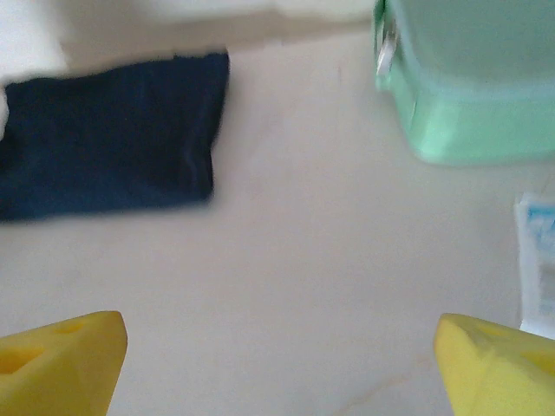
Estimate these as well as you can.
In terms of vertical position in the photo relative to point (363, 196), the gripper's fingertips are further down.
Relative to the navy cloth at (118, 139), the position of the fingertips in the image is lower.
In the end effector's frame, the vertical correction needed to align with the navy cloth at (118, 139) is 28 millimeters down.
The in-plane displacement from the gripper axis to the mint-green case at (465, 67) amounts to 131 millimeters to the right and 54 millimeters up.
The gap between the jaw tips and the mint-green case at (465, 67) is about 237 millimeters.
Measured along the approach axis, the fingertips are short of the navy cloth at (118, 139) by 298 millimeters.
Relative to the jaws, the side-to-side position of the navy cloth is 178 millimeters to the left.
